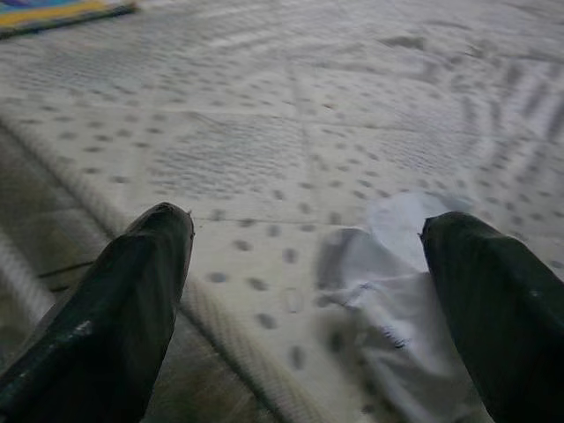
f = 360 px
am i right that the surface at (107, 236) is further from camera than the surface at (273, 331)
Options: Yes | No
Yes
am i right that the surface at (26, 175) is further from camera than the surface at (97, 263)
Options: Yes | No
Yes
am i right that the surface at (153, 344) is further from camera than the surface at (199, 180)
Options: No | Yes
No
Taking depth into account, what's the distance between the surface at (97, 263) and the surface at (26, 175)?
Options: 26.0 cm | 41.8 cm | 67.1 cm | 16.2 cm
16.2 cm
Please report the distance between the lens and the surface at (308, 46).
Options: 37.0 cm | 18.1 cm
37.0 cm
